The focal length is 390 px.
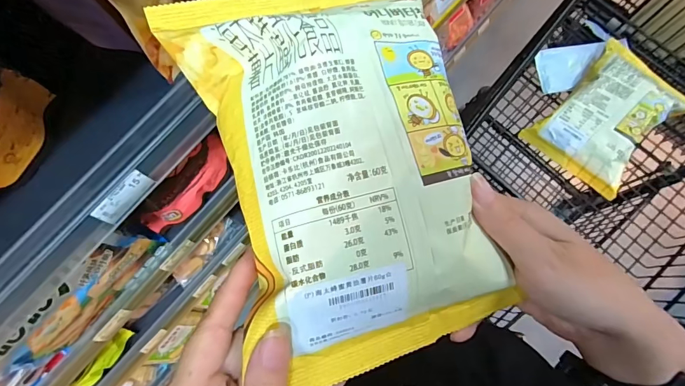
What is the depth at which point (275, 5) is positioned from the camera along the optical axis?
241mm

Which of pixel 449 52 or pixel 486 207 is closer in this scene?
pixel 486 207

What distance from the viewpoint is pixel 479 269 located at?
0.213 m

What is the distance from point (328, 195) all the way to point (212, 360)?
0.094m

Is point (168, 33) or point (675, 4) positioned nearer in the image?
point (168, 33)

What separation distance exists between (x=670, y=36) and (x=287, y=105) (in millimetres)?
841

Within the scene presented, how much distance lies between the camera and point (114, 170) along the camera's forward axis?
1.347 ft

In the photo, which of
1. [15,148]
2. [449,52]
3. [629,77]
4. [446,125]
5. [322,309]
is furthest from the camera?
[449,52]

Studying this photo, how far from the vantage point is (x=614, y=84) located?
0.654 metres

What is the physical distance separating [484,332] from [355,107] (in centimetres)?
34.6

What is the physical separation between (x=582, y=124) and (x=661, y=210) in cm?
20.9

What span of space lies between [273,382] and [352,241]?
7.4 cm

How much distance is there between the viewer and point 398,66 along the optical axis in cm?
21.5

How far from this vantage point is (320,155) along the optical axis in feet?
0.619

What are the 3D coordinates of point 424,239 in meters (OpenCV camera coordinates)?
(0.040, 0.023, 0.196)

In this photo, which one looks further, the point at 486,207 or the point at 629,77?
the point at 629,77

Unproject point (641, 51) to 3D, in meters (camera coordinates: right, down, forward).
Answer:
(0.567, -0.268, 0.753)

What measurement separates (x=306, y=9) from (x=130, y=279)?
56.9 cm

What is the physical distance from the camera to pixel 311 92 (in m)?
0.195

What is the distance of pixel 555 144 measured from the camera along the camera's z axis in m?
0.677

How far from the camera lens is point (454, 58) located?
1335mm

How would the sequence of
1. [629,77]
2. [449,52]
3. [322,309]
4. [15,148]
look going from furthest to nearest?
[449,52]
[629,77]
[15,148]
[322,309]

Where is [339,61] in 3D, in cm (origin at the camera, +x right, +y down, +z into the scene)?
(-0.2, -6.7, 19.9)
